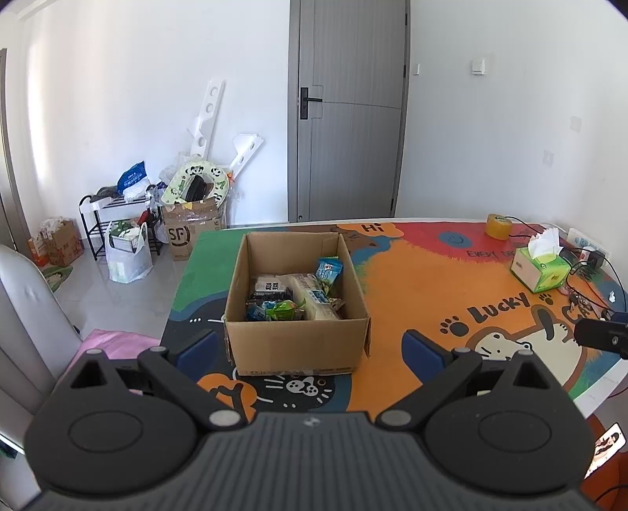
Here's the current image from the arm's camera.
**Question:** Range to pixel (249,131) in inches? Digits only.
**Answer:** 70.9

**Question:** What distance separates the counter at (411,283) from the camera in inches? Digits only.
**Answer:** 20.5

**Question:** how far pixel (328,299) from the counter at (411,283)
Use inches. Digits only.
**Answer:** 7.9

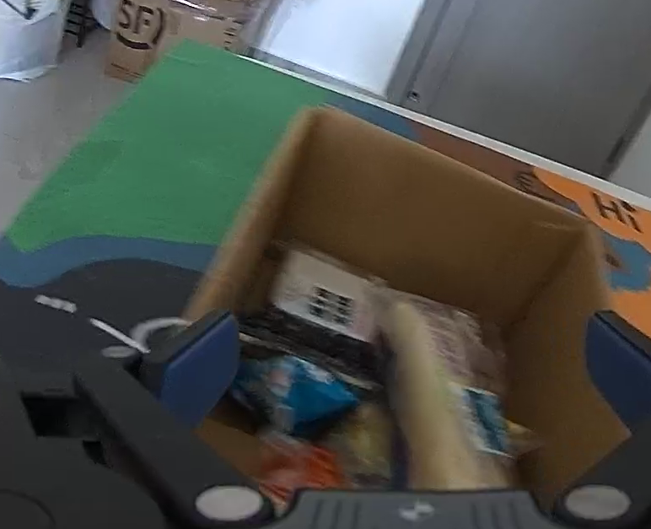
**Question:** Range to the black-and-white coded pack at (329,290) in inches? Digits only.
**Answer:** 11.5

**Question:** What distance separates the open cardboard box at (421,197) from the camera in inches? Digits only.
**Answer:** 11.8

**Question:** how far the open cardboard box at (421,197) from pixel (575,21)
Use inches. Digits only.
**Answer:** 69.4

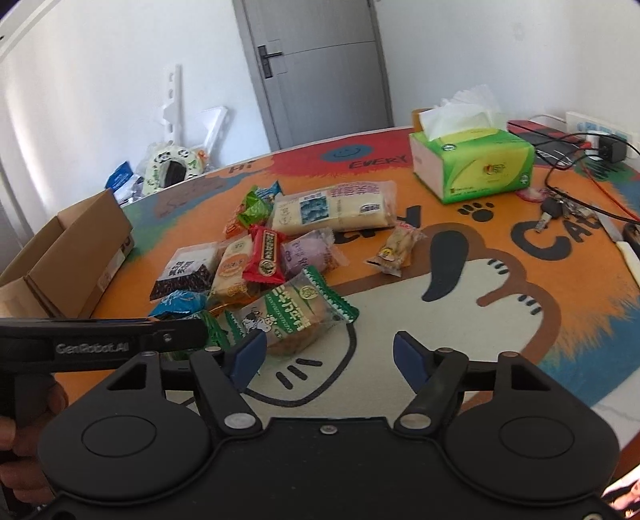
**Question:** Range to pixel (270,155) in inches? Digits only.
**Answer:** 22.9

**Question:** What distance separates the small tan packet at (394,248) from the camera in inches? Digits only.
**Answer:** 9.3

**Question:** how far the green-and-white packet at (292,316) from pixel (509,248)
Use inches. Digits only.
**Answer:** 7.7

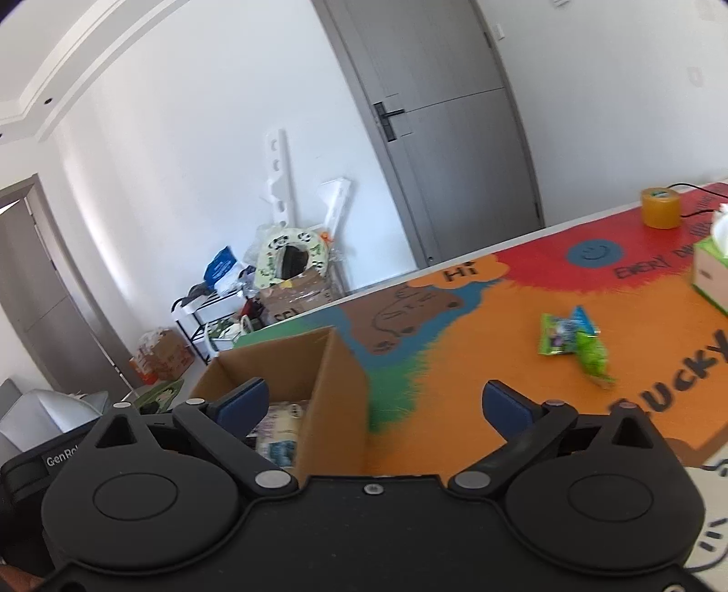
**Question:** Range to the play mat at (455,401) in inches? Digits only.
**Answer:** 12.3

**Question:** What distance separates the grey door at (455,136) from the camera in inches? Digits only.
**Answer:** 66.4

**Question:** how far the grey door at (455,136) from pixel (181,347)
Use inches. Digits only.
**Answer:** 92.8

